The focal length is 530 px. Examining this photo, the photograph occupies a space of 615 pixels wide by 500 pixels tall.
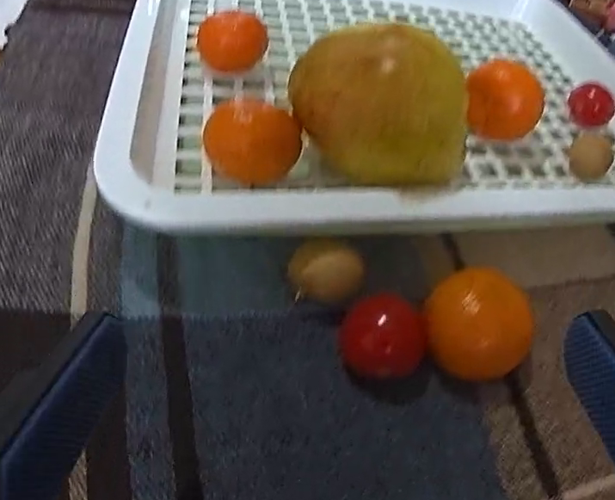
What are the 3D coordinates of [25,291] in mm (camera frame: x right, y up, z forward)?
(-106, -19, 179)

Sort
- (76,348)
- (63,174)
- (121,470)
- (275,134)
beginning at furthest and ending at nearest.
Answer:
1. (63,174)
2. (275,134)
3. (121,470)
4. (76,348)

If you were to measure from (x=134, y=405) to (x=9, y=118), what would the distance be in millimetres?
164

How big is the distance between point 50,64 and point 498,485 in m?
0.299

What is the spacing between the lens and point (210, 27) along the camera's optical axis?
0.244m

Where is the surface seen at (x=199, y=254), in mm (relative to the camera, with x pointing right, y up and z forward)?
(-42, -2, 204)

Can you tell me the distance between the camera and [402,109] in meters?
0.179

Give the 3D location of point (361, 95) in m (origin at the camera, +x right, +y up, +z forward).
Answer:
(0.019, 0.054, 0.181)

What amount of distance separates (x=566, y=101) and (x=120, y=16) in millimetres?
300

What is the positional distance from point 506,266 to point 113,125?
17.6 centimetres

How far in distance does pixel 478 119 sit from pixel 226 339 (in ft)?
0.542

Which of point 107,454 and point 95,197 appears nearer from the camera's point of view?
point 107,454

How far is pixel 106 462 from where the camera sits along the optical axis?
148 mm

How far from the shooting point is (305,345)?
187mm

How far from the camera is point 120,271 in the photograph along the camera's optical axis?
0.193 meters

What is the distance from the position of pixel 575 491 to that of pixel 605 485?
14 millimetres

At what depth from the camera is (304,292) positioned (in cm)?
18.9

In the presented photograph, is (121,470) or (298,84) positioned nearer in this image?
(121,470)

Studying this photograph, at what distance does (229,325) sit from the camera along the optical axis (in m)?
0.187

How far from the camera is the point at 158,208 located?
17.2cm

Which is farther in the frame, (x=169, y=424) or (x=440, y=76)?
(x=440, y=76)

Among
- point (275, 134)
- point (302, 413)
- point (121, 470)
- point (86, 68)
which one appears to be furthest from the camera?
point (86, 68)

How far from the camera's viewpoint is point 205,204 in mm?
175
